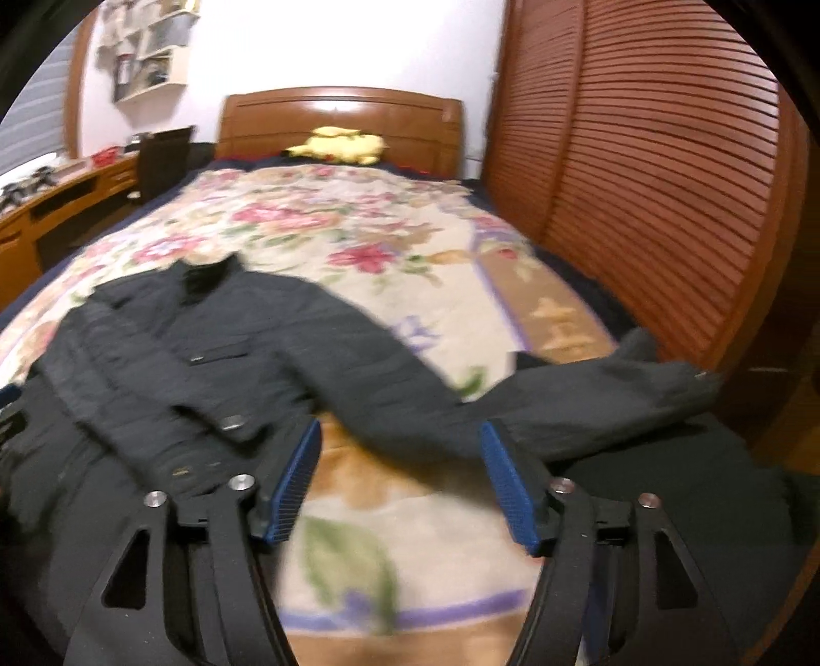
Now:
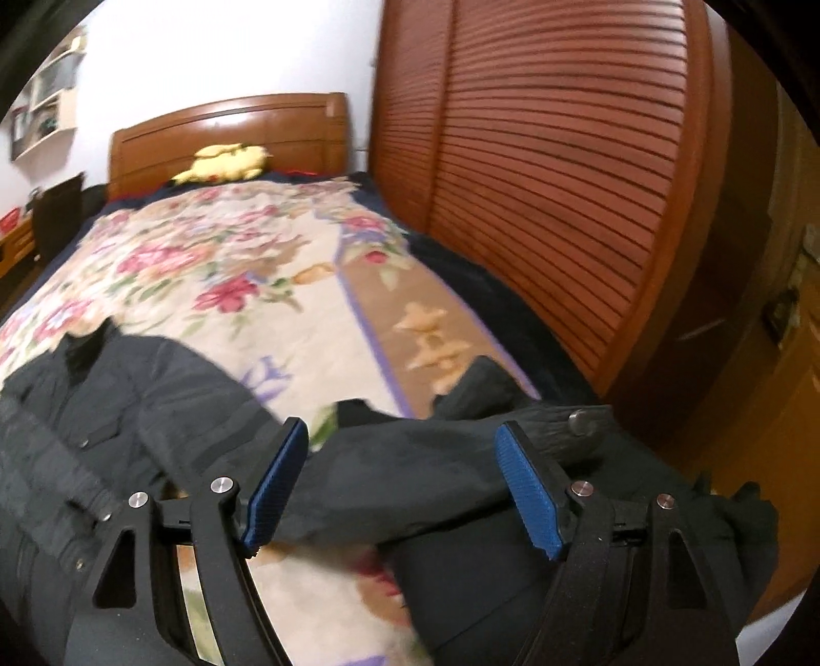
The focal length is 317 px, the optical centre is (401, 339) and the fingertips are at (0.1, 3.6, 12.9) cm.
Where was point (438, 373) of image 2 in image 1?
[570, 356]
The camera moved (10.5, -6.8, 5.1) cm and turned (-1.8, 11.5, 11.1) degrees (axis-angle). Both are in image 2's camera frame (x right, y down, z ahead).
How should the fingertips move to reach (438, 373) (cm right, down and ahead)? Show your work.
Same point in image 1: (570, 356)
Lens distortion: too large to triangulate
Depth by eye ~ 38.2 cm
Right of the camera = (x - centre x) * depth / focal length = (438 - 401) * 38.2 / 317 = 4.5 cm
Down from the camera = (y - centre y) * depth / focal length = (373 - 339) * 38.2 / 317 = 4.1 cm
Offset = (right, down, depth) - fingertips = (4.5, 4.1, 38.2) - (0.1, 3.6, 12.9) = (4.4, 0.5, 25.3) cm
Would the fingertips close on that exact spot? no
